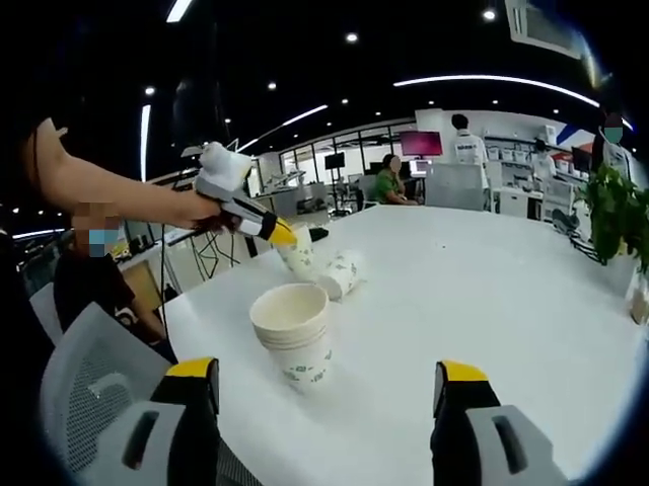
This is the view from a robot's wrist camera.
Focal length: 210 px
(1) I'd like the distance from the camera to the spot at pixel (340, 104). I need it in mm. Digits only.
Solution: 3566
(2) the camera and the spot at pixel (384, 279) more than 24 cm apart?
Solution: yes
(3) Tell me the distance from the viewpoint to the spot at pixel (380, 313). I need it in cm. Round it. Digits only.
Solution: 32
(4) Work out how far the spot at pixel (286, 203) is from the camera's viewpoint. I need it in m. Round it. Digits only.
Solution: 4.87
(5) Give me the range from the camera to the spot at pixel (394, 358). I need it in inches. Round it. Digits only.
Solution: 9
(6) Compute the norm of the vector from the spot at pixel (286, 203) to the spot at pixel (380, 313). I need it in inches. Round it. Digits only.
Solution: 192
